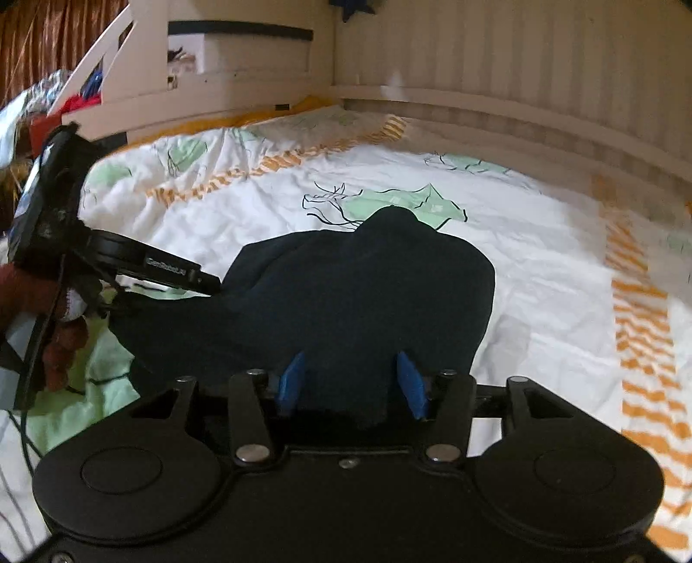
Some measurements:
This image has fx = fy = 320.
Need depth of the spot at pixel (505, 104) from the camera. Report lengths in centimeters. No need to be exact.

94 centimeters, roughly.

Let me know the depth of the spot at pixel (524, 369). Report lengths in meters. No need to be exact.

Estimated at 0.22 meters.

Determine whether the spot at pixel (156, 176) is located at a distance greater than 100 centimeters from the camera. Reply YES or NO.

NO

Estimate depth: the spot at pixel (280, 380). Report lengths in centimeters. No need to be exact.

10 centimeters.

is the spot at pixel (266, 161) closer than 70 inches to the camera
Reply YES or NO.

YES

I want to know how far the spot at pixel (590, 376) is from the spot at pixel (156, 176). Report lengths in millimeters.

It comes to 828 millimeters.

